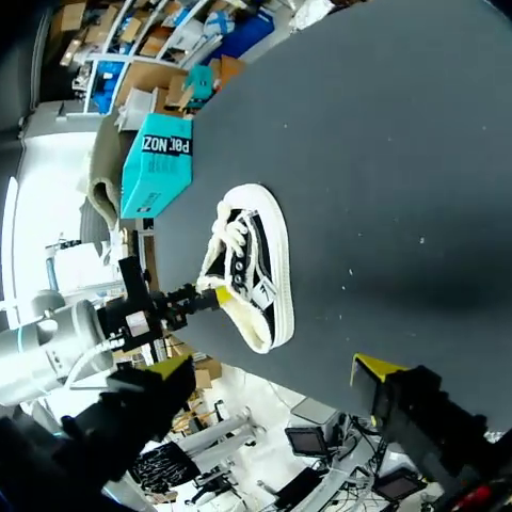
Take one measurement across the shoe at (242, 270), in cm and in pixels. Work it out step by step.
Physical span ≈ 25.0 cm
Edges: (236, 187), (248, 344)
Apparent span = √((248 − 236)² + (344 − 187)²) = 157 px
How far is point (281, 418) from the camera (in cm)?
156.1
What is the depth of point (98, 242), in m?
2.390
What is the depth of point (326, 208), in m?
0.277
